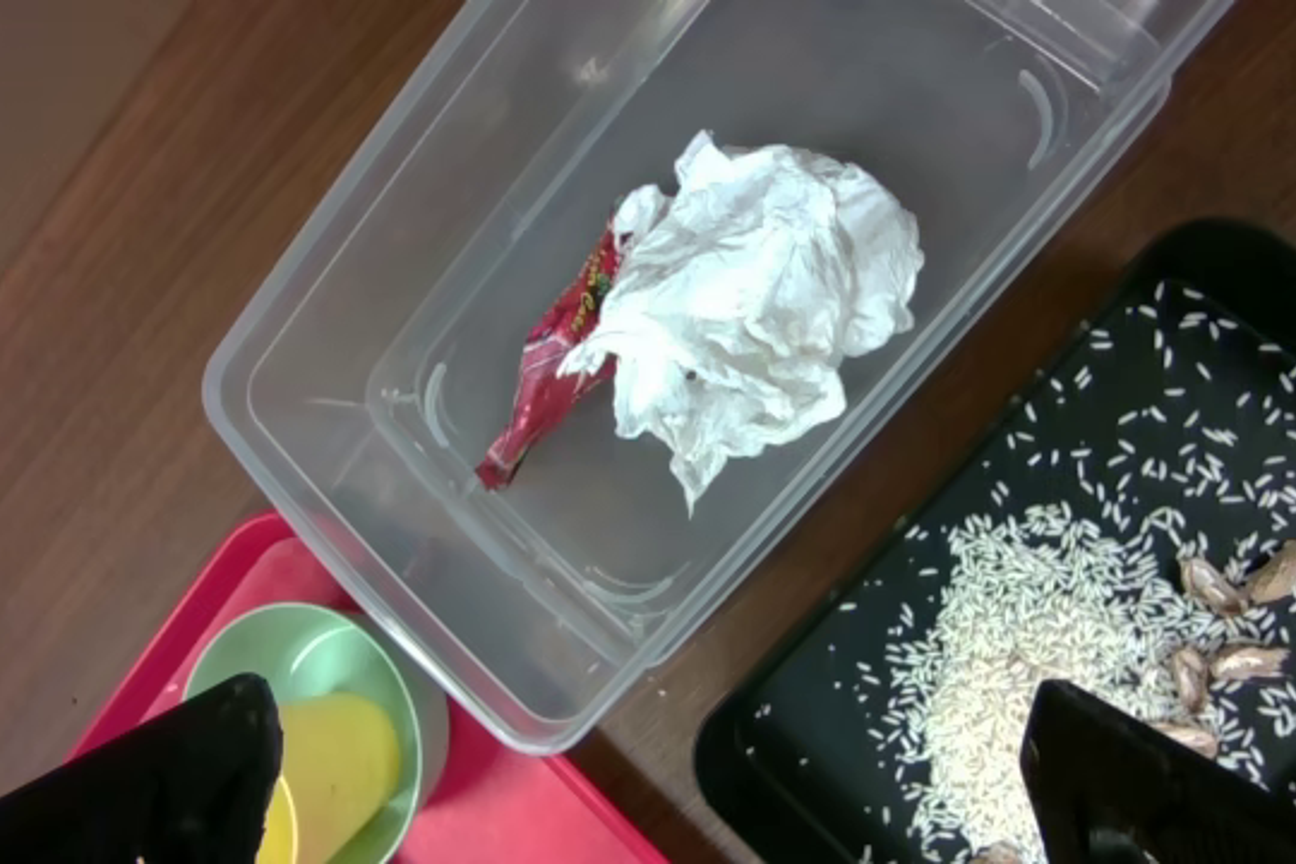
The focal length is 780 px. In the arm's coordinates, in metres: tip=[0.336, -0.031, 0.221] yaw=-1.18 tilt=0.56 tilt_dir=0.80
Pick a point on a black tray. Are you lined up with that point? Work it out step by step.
Black tray: at (798, 788)
Where the gripper would land: (791, 559)
Offset right in the image: about 0.002 m
Offset up in the image: about -0.092 m
Image right, in the arm's axes = (cos(yaw), sin(yaw)) = (cos(-1.18), sin(-1.18)) = (0.381, -0.925)
Image up, in the arm's axes = (-sin(yaw), cos(yaw)) = (0.925, 0.381)
Move = offset right * image right + offset up * image up = 0.002 * (0.381, -0.925) + (-0.092) * (0.925, 0.381) = (-0.084, -0.037) m
New position = tip + move = (0.336, -0.031) + (-0.084, -0.037) = (0.252, -0.068) m
Length of the move = sqrt((-0.084)^2 + (-0.037)^2) = 0.092 m
Lined up (within 0.02 m)? 0.092 >= 0.02, so no
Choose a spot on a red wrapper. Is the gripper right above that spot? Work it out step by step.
Red wrapper: at (548, 394)
Where the gripper would land: (791, 559)
Offset right in the image: about -0.097 m
Offset up in the image: about 0.068 m
Image right, in the arm's axes = (cos(yaw), sin(yaw)) = (cos(-1.18), sin(-1.18)) = (0.381, -0.925)
Image up, in the arm's axes = (-sin(yaw), cos(yaw)) = (0.925, 0.381)
Move = offset right * image right + offset up * image up = -0.097 * (0.381, -0.925) + 0.068 * (0.925, 0.381) = (0.026, 0.116) m
New position = tip + move = (0.336, -0.031) + (0.026, 0.116) = (0.362, 0.085) m
Length of the move = sqrt(0.026^2 + 0.116^2) = 0.119 m
Lined up (within 0.02 m)? 0.119 >= 0.02, so no
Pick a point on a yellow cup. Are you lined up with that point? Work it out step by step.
Yellow cup: at (339, 769)
Where the gripper would land: (791, 559)
Offset right in the image: about -0.168 m
Offset up in the image: about -0.080 m
Image right, in the arm's axes = (cos(yaw), sin(yaw)) = (cos(-1.18), sin(-1.18)) = (0.381, -0.925)
Image up, in the arm's axes = (-sin(yaw), cos(yaw)) = (0.925, 0.381)
Move = offset right * image right + offset up * image up = -0.168 * (0.381, -0.925) + (-0.080) * (0.925, 0.381) = (-0.138, 0.125) m
New position = tip + move = (0.336, -0.031) + (-0.138, 0.125) = (0.198, 0.094) m
Length of the move = sqrt((-0.138)^2 + 0.125^2) = 0.186 m
Lined up (within 0.02 m)? 0.186 >= 0.02, so no
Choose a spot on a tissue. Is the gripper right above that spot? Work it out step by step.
Tissue: at (762, 291)
Where the gripper would land: (791, 559)
Offset right in the image: about -0.007 m
Offset up in the image: about 0.102 m
Image right, in the arm's axes = (cos(yaw), sin(yaw)) = (cos(-1.18), sin(-1.18)) = (0.381, -0.925)
Image up, in the arm's axes = (-sin(yaw), cos(yaw)) = (0.925, 0.381)
Move = offset right * image right + offset up * image up = -0.007 * (0.381, -0.925) + 0.102 * (0.925, 0.381) = (0.092, 0.045) m
New position = tip + move = (0.336, -0.031) + (0.092, 0.045) = (0.428, 0.014) m
Length of the move = sqrt(0.092^2 + 0.045^2) = 0.102 m
Lined up (within 0.02 m)? 0.102 >= 0.02, so no
